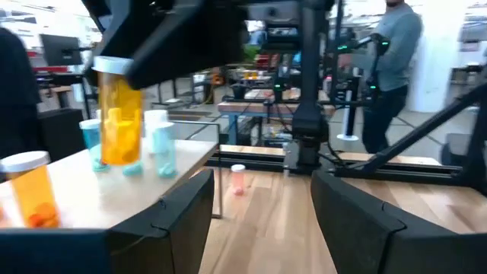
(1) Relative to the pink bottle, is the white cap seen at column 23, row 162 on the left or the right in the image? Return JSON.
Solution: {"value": "left"}
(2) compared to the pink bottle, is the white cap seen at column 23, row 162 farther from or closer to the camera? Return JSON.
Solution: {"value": "closer"}
